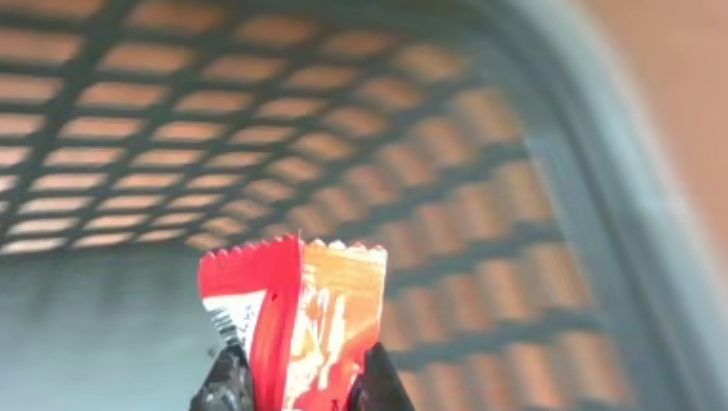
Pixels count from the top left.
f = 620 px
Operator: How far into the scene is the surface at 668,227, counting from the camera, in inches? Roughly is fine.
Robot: 9 in, roughly.
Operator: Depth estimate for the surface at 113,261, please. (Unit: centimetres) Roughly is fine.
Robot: It's about 34 cm away.
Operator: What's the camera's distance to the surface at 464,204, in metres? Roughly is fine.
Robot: Estimated at 0.27 m.
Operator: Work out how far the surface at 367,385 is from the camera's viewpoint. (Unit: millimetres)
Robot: Roughly 78 mm.
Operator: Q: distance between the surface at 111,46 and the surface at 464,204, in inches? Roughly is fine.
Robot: My estimate is 6 in.
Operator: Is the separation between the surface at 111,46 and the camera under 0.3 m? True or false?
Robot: True.
